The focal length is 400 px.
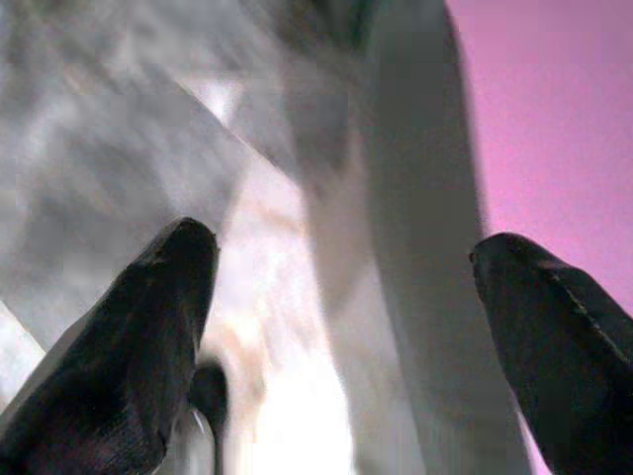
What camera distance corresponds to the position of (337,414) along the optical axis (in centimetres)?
60.4

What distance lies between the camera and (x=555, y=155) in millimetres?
233

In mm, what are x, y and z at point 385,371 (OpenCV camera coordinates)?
(107, 213, 625)

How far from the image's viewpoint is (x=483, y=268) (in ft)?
0.317

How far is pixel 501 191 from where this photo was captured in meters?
0.225

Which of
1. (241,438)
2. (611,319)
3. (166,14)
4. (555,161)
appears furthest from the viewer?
(166,14)

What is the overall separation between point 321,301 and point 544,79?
0.466 meters

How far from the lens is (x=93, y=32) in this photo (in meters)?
0.764

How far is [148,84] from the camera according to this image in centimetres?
72.2

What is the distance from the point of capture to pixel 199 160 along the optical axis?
0.678 metres

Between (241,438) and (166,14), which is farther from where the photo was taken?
(166,14)

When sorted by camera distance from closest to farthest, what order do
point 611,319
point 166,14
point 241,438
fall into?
point 611,319, point 241,438, point 166,14

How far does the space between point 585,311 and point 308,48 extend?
84.3cm

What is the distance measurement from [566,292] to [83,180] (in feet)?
2.356

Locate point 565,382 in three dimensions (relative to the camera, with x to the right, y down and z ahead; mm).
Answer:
(42, 25, 68)

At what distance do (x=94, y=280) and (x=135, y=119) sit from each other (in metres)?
0.282

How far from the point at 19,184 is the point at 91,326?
72.6 centimetres

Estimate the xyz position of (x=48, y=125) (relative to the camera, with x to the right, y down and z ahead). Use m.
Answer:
(-0.449, -0.184, 0.673)

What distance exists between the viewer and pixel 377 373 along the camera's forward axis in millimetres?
623

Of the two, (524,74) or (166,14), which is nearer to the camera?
(524,74)

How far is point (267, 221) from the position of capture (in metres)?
0.663

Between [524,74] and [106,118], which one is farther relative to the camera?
[106,118]

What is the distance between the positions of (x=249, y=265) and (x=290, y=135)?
24.9 centimetres
